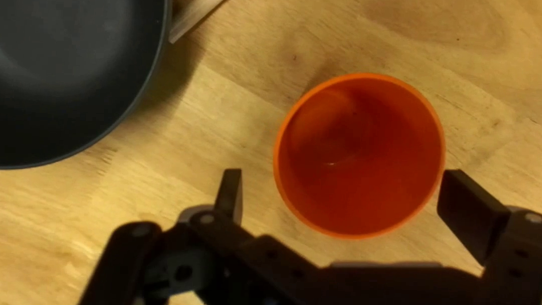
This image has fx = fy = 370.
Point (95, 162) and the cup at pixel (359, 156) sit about 17.8 centimeters from each other.
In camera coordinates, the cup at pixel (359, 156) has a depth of 24.0 centimeters.
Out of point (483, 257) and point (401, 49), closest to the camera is point (483, 257).
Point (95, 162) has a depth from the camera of 25.3 centimeters.
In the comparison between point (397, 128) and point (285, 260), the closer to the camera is point (285, 260).
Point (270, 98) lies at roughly 24.4 centimeters from the camera.
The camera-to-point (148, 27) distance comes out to 21.8 centimeters.
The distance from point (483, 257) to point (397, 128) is 9.1 centimeters.
